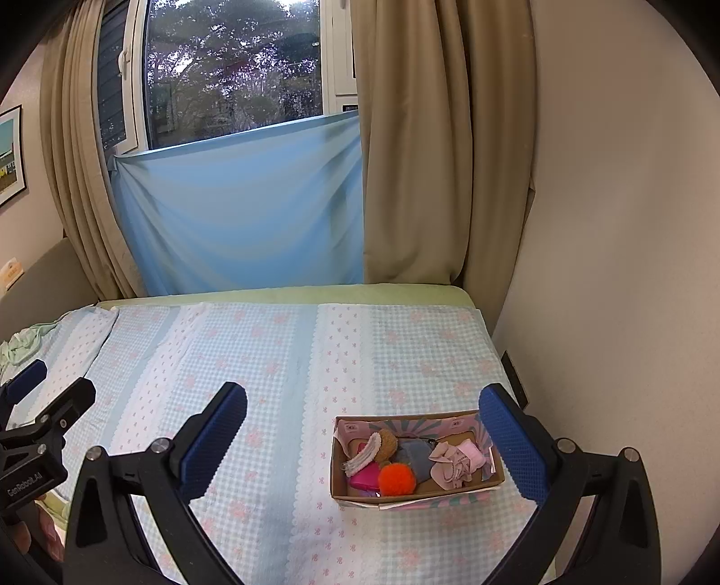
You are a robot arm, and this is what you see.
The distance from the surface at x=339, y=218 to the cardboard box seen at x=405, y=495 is 36.9 inches.
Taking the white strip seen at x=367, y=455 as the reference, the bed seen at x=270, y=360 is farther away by 10.5 inches.
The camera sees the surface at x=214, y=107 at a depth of 30.3 inches.
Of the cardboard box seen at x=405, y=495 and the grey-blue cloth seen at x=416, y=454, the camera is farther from the grey-blue cloth.
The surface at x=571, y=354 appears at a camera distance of 22.8 inches.
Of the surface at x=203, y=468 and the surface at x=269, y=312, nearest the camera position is the surface at x=203, y=468.
